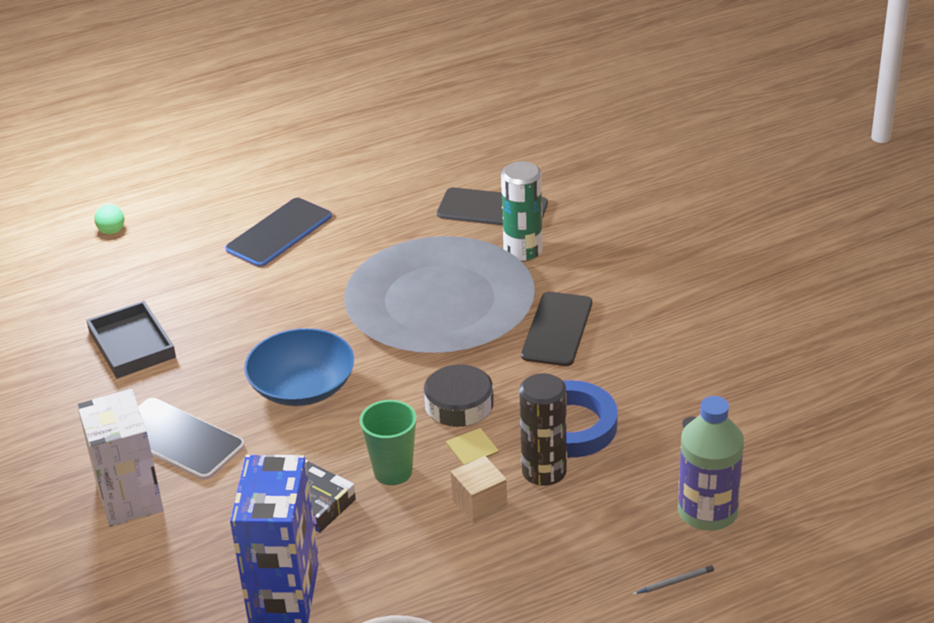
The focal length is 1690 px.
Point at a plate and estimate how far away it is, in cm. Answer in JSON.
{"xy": [439, 294], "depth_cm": 226.2}
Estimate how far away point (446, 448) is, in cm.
203.0
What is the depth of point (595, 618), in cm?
181.0
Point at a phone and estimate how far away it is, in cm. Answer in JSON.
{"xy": [278, 232], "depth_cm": 238.3}
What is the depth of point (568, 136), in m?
2.563
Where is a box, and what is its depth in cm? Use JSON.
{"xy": [120, 457], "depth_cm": 189.5}
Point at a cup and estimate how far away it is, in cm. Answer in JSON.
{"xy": [390, 440], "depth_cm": 192.7}
